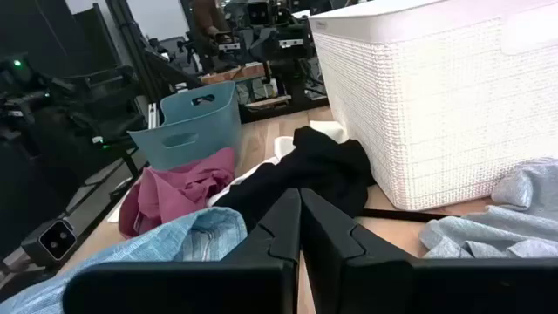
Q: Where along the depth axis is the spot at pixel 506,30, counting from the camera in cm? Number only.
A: 22.7
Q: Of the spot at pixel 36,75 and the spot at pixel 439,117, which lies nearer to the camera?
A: spot at pixel 439,117
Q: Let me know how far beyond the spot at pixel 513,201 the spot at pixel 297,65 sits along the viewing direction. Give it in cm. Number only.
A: 44.8
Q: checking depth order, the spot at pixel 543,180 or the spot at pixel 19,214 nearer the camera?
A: spot at pixel 543,180
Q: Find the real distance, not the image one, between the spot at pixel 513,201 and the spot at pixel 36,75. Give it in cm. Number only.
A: 93.2
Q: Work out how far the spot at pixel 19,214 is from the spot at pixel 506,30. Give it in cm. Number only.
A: 290.3
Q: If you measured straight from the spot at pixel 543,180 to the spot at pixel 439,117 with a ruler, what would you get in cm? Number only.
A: 10.3
